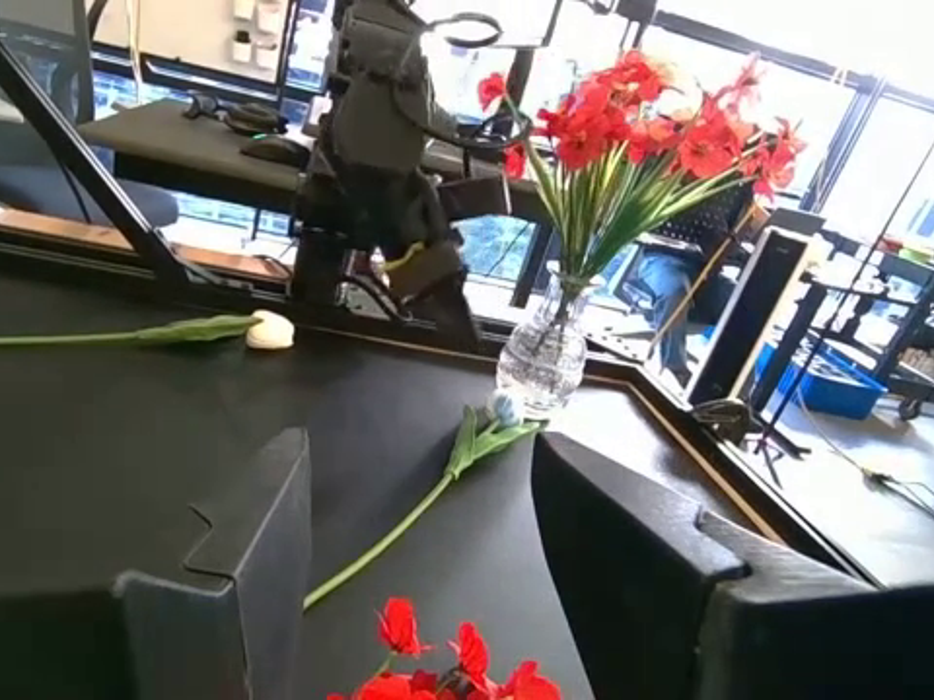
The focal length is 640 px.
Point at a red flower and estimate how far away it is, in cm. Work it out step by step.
Location: (397, 619)
Edges: (389, 601), (409, 653)
Span in pixels = sqrt((409 - 389)**2 + (653 - 601)**2) = 56 px
True span ~ 2.4 cm
Depth = focal length * true span / span in pixels = 640 * 2.4 / 56 = 27.4 cm
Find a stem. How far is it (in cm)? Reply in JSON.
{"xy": [380, 547], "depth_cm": 36.6}
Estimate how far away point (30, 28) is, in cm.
214.9
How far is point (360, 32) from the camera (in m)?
0.45
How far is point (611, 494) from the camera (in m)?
0.08
